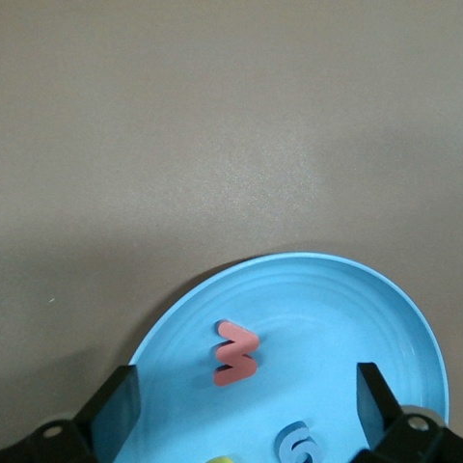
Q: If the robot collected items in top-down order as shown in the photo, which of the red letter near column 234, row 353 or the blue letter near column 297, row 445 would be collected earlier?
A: The red letter.
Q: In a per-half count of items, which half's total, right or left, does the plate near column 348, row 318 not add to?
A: Left.
